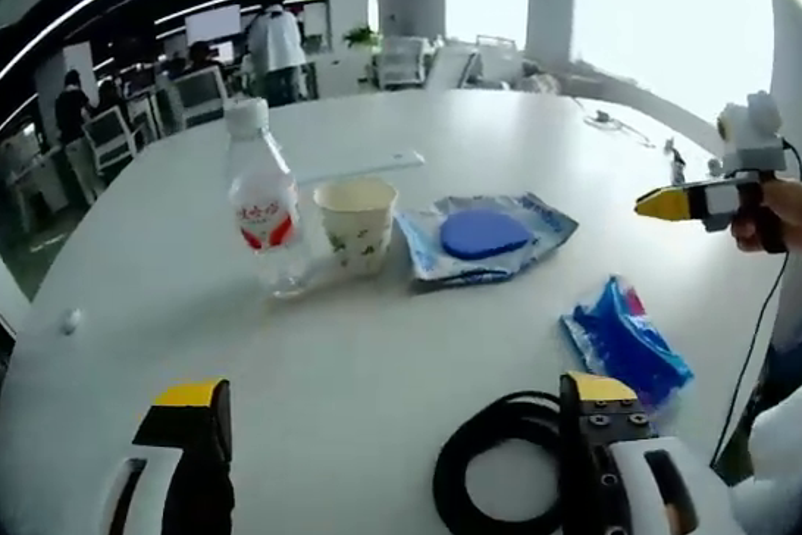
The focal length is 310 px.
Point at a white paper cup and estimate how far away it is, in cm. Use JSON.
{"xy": [363, 221], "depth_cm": 25.5}
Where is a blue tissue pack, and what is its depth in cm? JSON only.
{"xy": [614, 335], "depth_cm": 21.1}
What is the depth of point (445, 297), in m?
0.28
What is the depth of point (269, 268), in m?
0.26
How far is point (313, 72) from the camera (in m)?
2.61
